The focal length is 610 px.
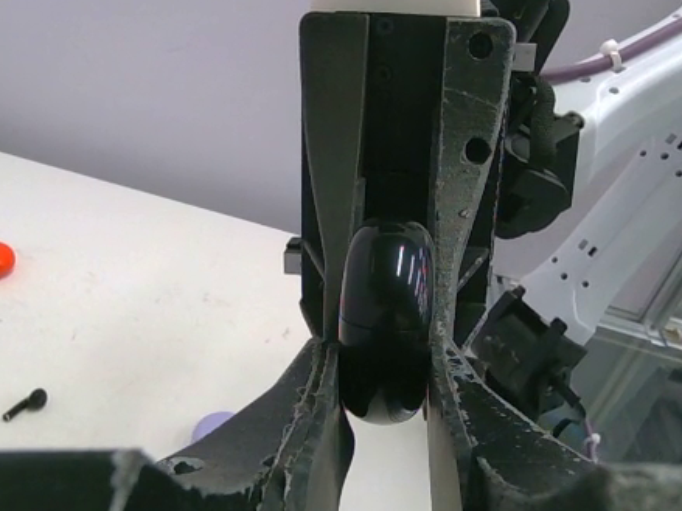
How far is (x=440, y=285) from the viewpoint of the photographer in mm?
162

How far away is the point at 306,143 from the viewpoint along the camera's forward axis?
0.20m

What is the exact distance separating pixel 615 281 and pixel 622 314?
0.39 meters

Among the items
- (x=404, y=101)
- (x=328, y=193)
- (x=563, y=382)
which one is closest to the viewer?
(x=328, y=193)

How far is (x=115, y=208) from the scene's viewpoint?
75.7cm

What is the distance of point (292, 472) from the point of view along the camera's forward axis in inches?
2.80

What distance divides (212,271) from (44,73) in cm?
35.0

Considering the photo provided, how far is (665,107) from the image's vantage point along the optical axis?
0.36 m

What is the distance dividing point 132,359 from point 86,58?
16.62 inches

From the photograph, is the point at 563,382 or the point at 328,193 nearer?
the point at 328,193

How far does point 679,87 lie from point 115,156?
0.69m

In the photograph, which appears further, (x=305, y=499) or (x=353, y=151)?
(x=353, y=151)

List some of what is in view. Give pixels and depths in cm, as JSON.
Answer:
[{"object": "glossy black case", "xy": [386, 306], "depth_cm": 12.6}, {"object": "black earbud", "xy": [25, 403], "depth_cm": 48.2}, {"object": "table", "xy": [123, 320], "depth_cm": 59.4}]

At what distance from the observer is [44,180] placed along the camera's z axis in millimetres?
776

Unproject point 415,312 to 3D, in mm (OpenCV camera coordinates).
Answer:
(16, 12, 127)

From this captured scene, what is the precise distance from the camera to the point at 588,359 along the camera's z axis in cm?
80.3

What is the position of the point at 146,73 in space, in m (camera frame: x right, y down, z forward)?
(-0.237, -0.223, 0.774)

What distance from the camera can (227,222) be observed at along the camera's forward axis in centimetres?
78.9
